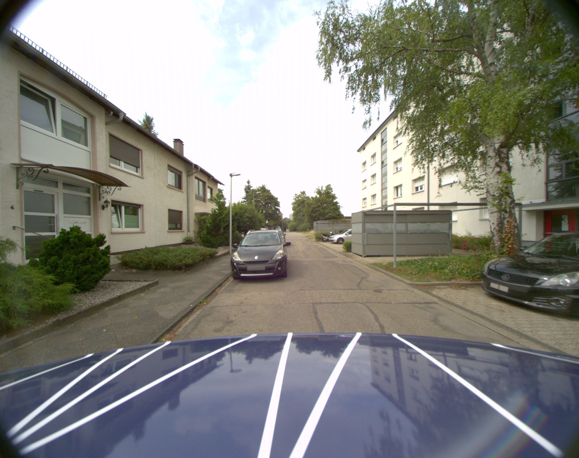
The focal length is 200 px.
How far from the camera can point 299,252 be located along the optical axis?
44.1ft

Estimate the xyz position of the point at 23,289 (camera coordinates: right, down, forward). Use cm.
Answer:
(-360, 79, 275)

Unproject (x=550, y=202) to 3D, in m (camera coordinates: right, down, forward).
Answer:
(11.80, -1.31, 9.23)

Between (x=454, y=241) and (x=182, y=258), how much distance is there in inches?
583

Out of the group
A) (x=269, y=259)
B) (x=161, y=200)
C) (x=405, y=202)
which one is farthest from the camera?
(x=405, y=202)

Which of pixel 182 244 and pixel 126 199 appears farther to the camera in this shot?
pixel 182 244

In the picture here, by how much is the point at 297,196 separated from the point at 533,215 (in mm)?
50985

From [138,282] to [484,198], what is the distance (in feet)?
35.4

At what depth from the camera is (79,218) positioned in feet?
23.1

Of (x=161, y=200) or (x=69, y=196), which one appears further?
(x=161, y=200)

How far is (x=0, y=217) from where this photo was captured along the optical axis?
15.5 feet

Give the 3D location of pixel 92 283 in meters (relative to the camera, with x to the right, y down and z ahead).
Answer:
(-3.92, 1.04, 4.02)

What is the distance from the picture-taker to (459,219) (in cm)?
1405

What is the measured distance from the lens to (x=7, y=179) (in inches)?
190

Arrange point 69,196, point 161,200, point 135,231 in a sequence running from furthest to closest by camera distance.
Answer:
1. point 161,200
2. point 135,231
3. point 69,196

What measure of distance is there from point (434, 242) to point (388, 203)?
49.3ft

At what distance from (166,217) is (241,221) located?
1209 centimetres

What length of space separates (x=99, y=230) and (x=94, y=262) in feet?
14.0

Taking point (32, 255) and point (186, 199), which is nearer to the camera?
point (32, 255)

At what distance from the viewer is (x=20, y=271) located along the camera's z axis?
11.2ft

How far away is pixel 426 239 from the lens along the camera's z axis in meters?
10.0

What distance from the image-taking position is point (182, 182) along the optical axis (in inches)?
563

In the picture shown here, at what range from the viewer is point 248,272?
216 inches
